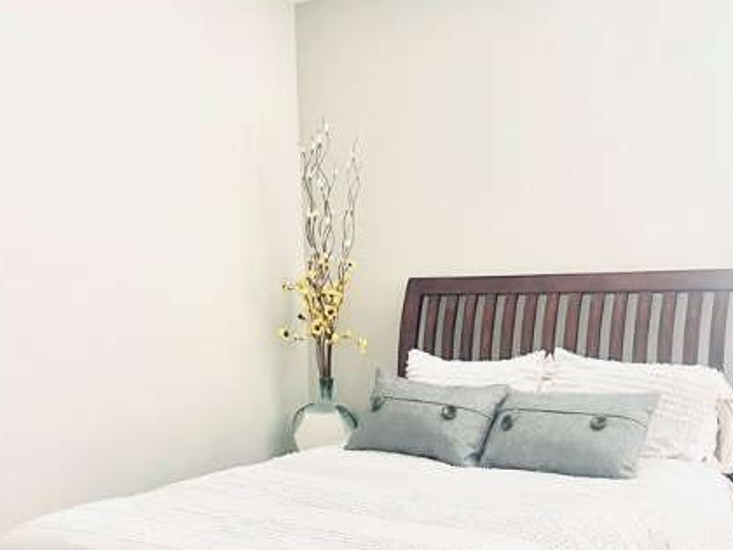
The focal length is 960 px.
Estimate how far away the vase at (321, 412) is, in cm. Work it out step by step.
Edges: (323, 378), (323, 448)
True size ~ 32.1 cm
Apparent size = 448 - 378 = 70 px
Depth = focal length * true size / apparent size = 960 * 32.1 / 70 = 440.2 cm
